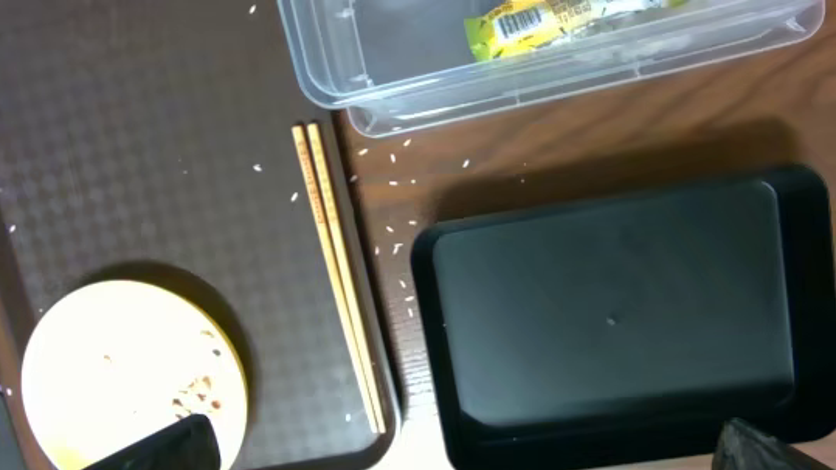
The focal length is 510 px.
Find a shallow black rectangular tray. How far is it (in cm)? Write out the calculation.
Pixel: (619, 324)
Opposite edges: (432, 362), (834, 297)
Span in pixels = √((834 − 432)² + (362 − 297)²) = 407 px
Actual span ≈ 27.5 cm
Depth = focal length × actual span / span in pixels = 510 × 27.5 / 407 = 34.5 cm
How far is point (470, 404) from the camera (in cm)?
38.7
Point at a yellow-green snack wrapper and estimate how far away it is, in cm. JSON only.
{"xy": [534, 24], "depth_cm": 31.1}
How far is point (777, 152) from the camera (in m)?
0.35
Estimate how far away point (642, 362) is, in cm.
37.2
